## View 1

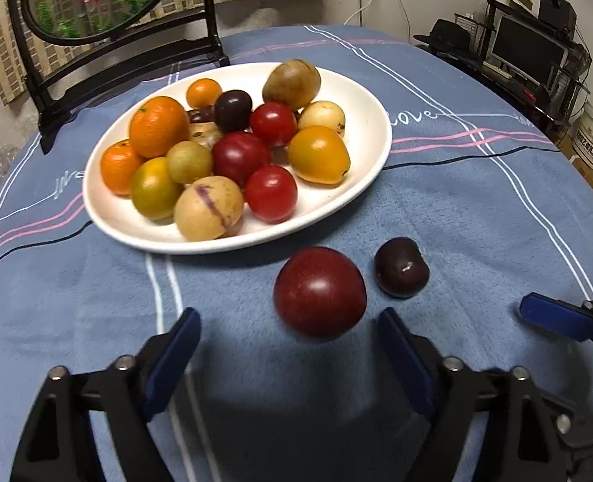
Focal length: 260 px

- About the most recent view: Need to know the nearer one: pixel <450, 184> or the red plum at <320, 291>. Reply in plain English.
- For pixel <450, 184> versus the red plum at <320, 291>, closer to the camera is the red plum at <320, 291>.
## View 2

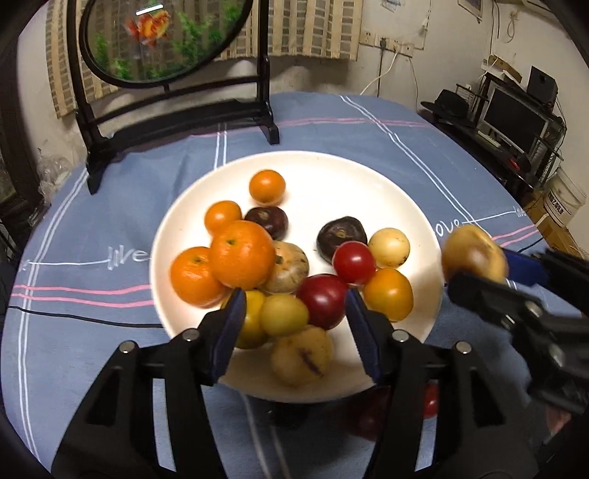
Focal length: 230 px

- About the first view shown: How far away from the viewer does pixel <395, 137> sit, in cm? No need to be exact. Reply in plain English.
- Along the camera's viewing axis, pixel <395, 137> is 21 centimetres out.
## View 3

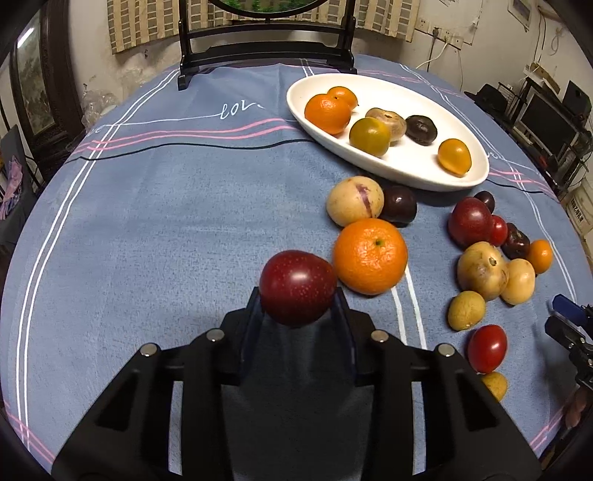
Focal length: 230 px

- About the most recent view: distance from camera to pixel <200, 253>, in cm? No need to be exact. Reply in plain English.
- The camera's distance to pixel <200, 253> comes out to 14 centimetres.
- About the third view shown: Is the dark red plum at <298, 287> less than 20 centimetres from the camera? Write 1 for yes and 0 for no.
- 1
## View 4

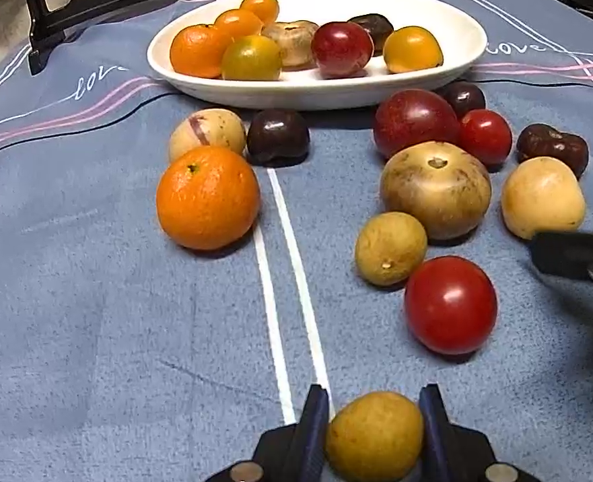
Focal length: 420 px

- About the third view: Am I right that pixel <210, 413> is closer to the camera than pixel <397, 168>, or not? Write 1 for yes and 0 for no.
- 1
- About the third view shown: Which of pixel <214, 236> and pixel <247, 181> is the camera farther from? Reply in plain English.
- Comparing pixel <247, 181> and pixel <214, 236>, the more distant object is pixel <247, 181>.
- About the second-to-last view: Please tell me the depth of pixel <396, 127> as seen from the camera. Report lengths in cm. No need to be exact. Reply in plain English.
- The estimated depth of pixel <396, 127> from the camera is 20 centimetres.
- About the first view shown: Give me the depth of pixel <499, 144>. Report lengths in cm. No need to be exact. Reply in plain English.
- The distance between the lens and pixel <499, 144> is 21 centimetres.
